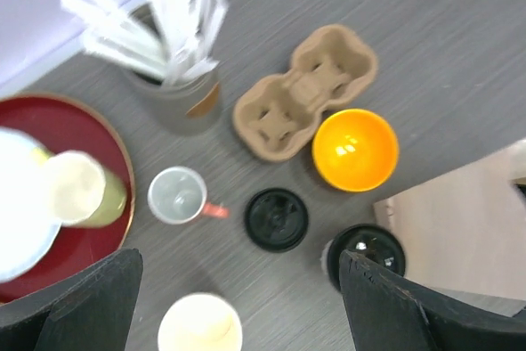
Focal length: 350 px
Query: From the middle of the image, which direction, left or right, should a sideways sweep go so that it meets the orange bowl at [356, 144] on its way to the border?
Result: right
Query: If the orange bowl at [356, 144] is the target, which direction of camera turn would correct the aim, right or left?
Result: right
